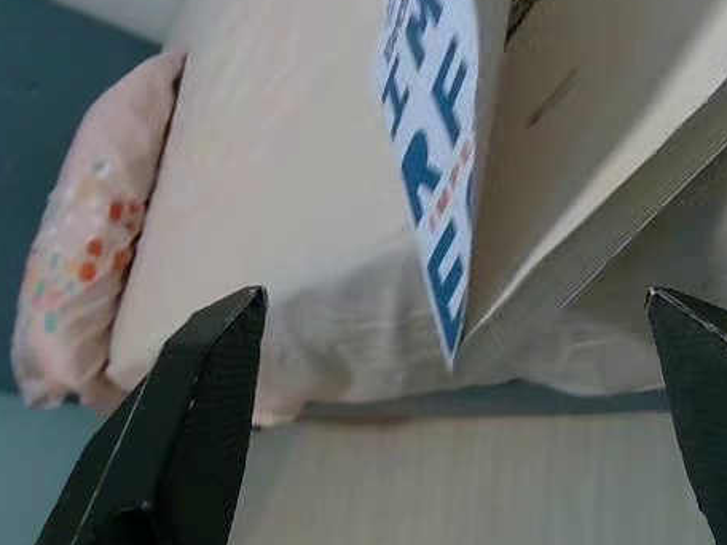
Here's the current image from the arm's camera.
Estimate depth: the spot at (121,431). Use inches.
3.0 in

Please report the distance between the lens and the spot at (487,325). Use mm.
183 mm

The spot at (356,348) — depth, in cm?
42.7 cm

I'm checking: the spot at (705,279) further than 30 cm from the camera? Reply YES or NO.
NO

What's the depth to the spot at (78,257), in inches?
42.5 in

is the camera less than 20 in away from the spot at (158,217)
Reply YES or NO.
NO

